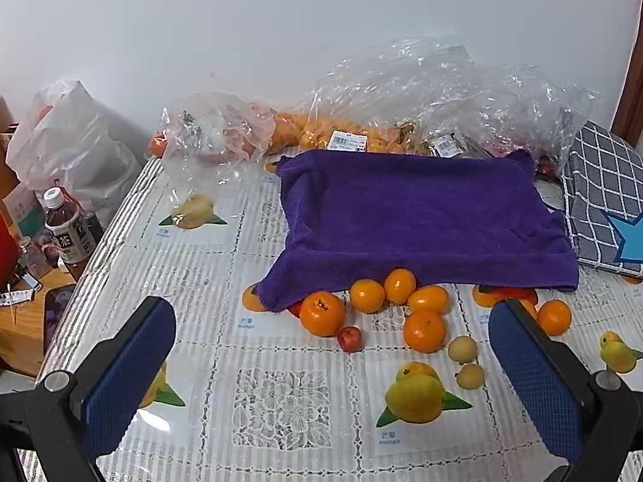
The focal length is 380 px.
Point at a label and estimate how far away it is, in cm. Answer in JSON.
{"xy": [346, 142], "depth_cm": 58.4}
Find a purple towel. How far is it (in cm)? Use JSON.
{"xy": [449, 220], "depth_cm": 48.0}
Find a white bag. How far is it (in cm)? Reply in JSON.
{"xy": [64, 145], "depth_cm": 49.5}
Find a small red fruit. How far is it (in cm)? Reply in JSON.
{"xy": [350, 338], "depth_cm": 31.9}
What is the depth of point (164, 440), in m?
0.236
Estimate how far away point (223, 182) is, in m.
0.522
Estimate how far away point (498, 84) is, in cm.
53.5
